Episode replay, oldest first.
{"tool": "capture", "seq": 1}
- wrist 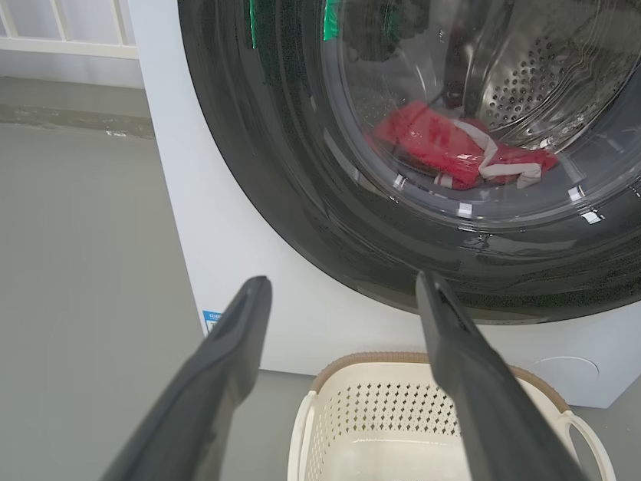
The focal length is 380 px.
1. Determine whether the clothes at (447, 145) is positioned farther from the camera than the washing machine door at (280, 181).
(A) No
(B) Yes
(B)
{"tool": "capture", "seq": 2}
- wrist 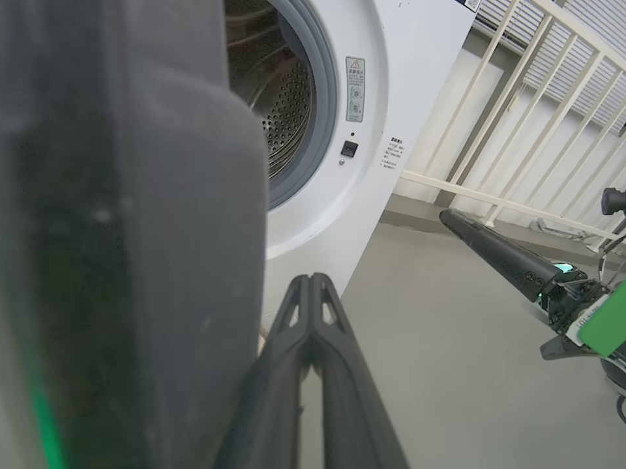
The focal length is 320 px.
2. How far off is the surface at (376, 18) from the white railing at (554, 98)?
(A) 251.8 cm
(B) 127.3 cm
(B)
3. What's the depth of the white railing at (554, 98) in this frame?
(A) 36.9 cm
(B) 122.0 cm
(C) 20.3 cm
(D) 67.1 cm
(B)
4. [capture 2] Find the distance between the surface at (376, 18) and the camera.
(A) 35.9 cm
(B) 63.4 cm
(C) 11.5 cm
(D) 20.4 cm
(A)
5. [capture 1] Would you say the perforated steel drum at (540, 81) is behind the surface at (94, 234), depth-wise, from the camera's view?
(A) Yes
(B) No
(B)
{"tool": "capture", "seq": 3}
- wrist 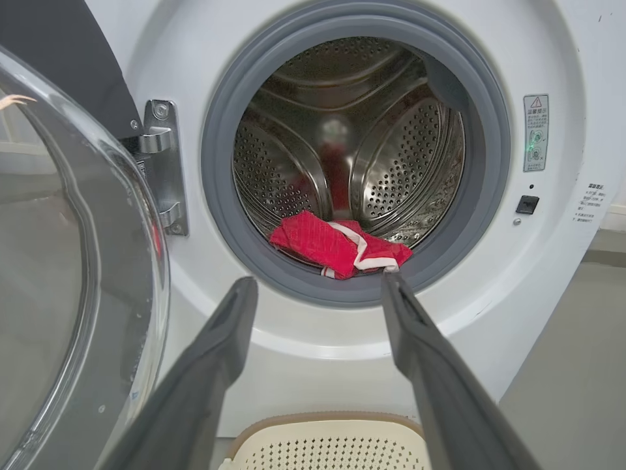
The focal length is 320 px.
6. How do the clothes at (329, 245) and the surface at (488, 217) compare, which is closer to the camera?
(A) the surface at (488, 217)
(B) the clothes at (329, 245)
(A)
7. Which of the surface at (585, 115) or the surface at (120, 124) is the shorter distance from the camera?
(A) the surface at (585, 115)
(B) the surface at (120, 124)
(B)
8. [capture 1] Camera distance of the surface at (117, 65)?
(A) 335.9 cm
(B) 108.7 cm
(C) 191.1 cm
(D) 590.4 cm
(B)
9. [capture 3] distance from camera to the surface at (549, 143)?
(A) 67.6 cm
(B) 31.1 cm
(B)
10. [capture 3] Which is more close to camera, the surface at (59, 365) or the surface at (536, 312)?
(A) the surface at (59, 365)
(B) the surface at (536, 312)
(A)
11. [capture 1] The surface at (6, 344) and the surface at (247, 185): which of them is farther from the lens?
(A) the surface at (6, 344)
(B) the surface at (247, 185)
(A)
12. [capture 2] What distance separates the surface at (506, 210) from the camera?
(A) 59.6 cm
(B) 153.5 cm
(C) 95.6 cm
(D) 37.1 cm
(B)
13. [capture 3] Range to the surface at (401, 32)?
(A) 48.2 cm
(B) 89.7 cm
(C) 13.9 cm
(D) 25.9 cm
(D)
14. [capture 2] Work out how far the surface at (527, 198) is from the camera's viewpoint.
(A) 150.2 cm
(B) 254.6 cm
(A)
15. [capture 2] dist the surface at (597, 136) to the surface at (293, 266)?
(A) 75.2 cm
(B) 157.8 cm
(B)
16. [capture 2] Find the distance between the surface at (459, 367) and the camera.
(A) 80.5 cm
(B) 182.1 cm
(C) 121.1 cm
(A)
